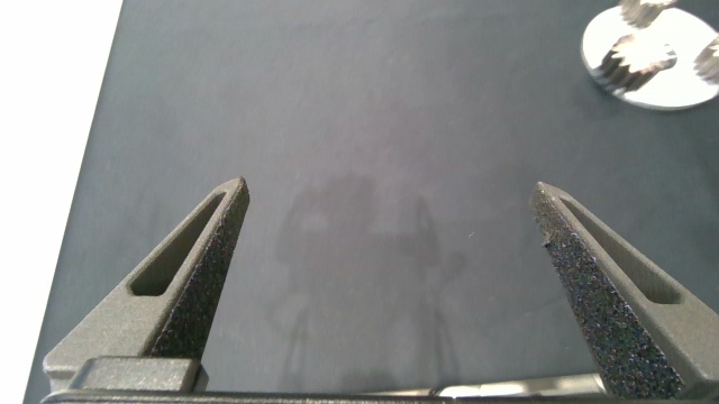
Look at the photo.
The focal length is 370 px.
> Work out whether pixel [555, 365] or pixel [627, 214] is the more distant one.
pixel [627, 214]
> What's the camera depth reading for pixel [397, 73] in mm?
379
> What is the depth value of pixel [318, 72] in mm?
380
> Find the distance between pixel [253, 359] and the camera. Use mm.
275
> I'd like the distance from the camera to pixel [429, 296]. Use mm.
292
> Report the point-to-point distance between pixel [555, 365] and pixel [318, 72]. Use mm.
339
